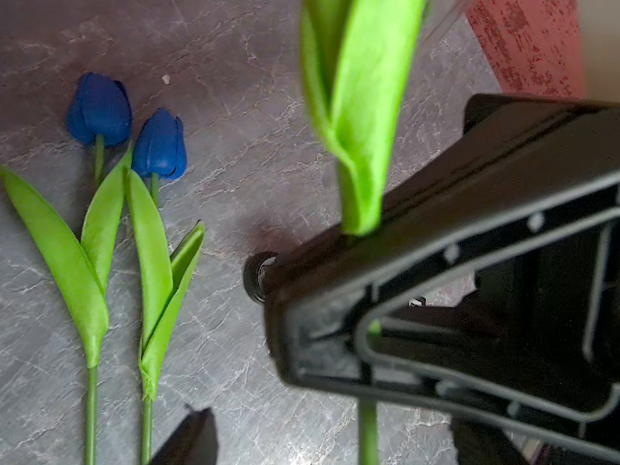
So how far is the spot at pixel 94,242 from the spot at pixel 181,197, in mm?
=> Around 66 mm, point to point.
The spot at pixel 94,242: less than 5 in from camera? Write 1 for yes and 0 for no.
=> 0
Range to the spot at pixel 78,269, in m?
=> The spot at pixel 78,269 sits about 0.248 m away.
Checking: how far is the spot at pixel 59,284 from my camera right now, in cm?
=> It's about 24.7 cm away.
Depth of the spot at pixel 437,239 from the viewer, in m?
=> 0.068 m.
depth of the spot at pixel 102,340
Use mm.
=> Looks like 261 mm.
